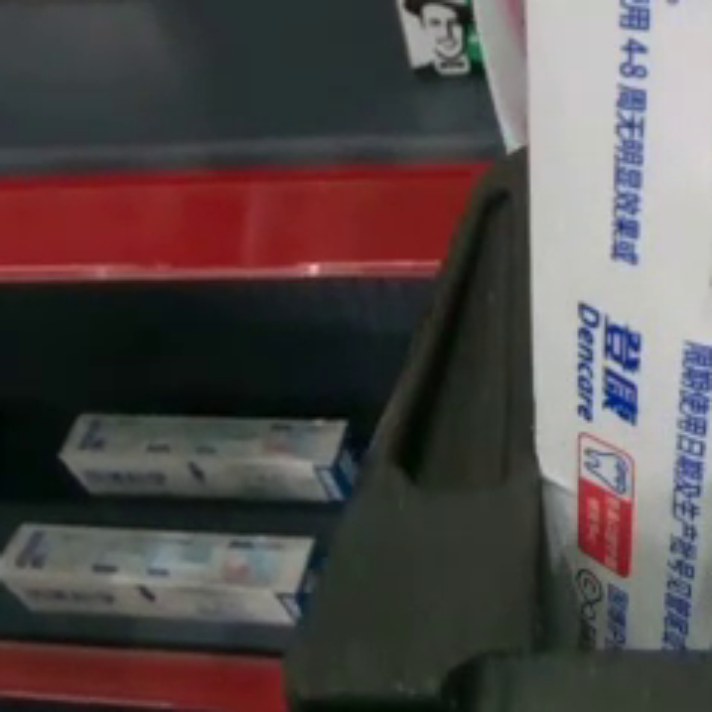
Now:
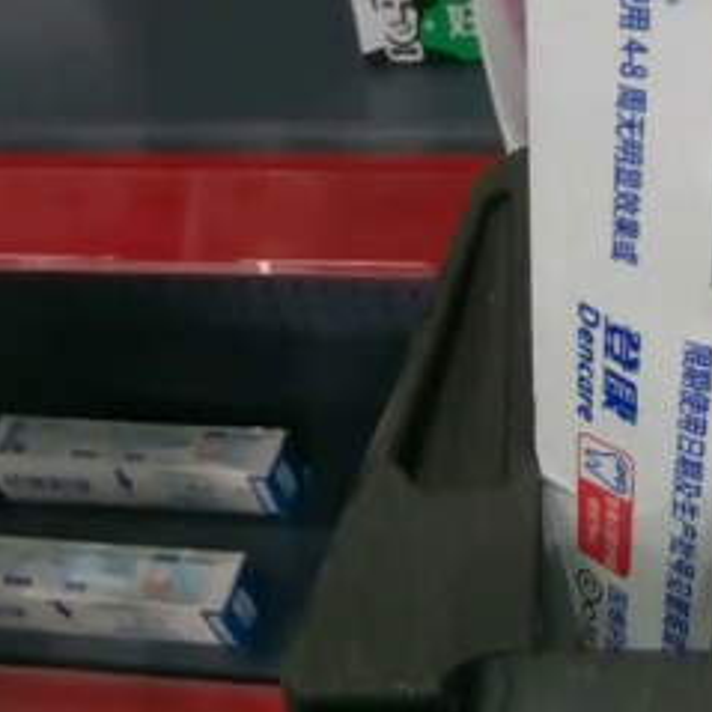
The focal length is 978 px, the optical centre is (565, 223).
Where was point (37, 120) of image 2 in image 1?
[120, 142]
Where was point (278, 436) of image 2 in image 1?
[339, 427]
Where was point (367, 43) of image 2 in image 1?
[417, 58]
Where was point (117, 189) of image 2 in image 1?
[196, 203]
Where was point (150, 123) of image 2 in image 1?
[223, 141]
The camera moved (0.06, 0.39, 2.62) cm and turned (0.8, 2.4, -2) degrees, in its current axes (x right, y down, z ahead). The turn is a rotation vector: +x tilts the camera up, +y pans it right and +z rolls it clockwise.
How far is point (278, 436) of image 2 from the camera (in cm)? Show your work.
Same point in image 1: (339, 427)
Lens distortion: small
Without the rotation = (339, 427) rotated by (-0.8, -2.4, 2) degrees = (287, 435)
Shift in x = 287 − 278 = 9 px, too small to triangulate
Estimated depth ≈ 69.5 cm
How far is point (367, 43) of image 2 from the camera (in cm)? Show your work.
Same point in image 1: (417, 58)
Lens distortion: small
Without the rotation = (417, 58) rotated by (-0.8, -2.4, 2) degrees = (381, 65)
Shift in y = 65 − 43 = 22 px
Pixels from centre = 65 − 223 = -158 px
Depth = (focal length × move down − pixels from centre × move ahead) / shift = (978 × 0.39 − (-158) × 2.62) / 22 = (381.42 − (-413.96)) / 22 = 795.38 / 22 = 36.2 cm
